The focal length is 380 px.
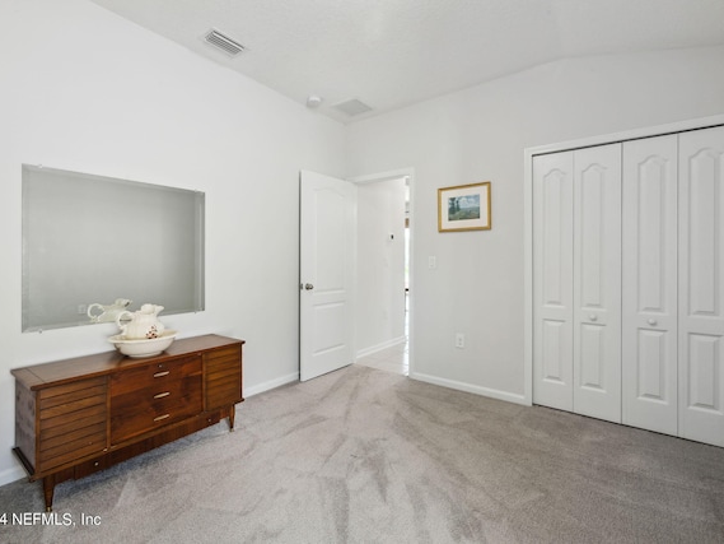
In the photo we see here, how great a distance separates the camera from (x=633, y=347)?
2.65m

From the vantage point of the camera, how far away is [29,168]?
214 cm

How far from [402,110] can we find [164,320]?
2892 millimetres

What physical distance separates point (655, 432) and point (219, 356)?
3023 millimetres

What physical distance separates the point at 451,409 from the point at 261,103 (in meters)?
3.08

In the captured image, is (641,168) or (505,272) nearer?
(641,168)

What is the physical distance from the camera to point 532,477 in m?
2.07

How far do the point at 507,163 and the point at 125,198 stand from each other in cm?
289

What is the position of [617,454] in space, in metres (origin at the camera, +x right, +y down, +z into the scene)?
(1.57, 1.12, 2.30)

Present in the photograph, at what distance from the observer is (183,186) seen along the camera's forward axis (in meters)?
2.84

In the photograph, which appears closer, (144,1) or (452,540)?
(452,540)

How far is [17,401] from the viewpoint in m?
2.07

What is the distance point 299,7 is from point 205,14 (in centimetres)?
63

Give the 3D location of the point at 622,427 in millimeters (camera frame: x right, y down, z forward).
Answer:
(1852, 1101, 2655)

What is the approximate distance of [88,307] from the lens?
235 centimetres

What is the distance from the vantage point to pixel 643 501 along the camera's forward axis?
6.09 ft

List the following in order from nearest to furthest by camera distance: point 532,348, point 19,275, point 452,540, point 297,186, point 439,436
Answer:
point 452,540 < point 19,275 < point 439,436 < point 532,348 < point 297,186

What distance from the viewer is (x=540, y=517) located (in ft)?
5.72

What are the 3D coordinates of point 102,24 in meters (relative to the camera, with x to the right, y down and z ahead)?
(-1.63, -1.55, 2.40)

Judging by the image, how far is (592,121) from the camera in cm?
277

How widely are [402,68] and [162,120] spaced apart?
6.10 ft

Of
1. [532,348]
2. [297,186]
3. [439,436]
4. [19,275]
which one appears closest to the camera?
[19,275]

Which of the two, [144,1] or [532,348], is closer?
[144,1]
